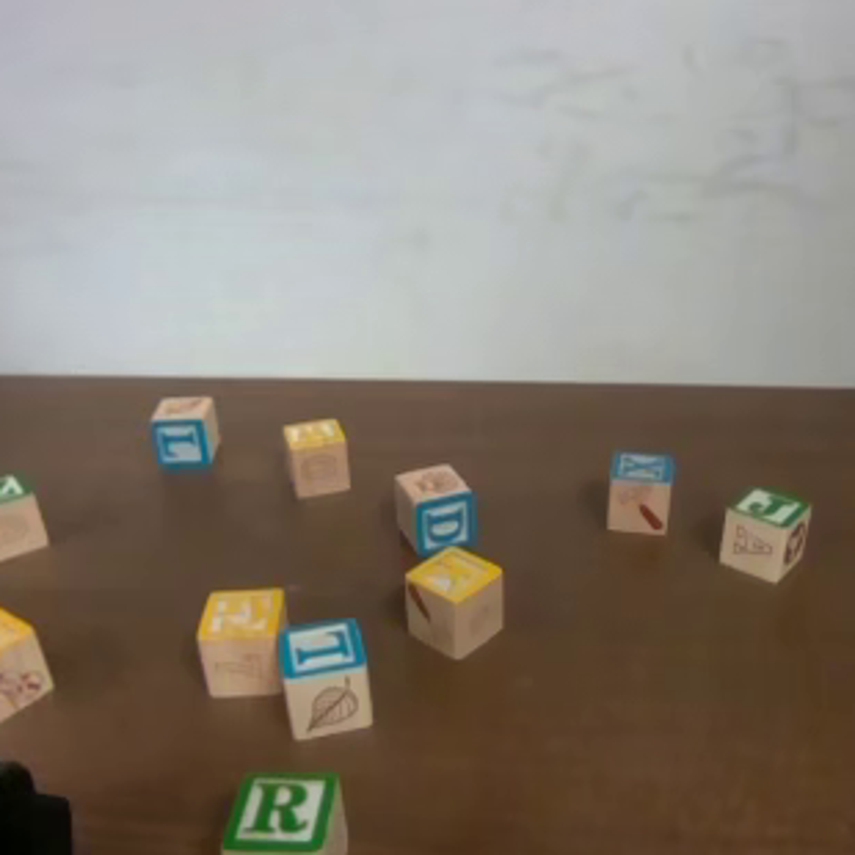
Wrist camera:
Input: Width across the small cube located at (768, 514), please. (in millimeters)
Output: 36 mm.
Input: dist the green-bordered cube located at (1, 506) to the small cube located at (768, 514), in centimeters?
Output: 36.7 cm.
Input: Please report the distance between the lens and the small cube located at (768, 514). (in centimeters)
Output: 41.4 cm.
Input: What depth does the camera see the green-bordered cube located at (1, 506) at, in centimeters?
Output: 43.3 cm.
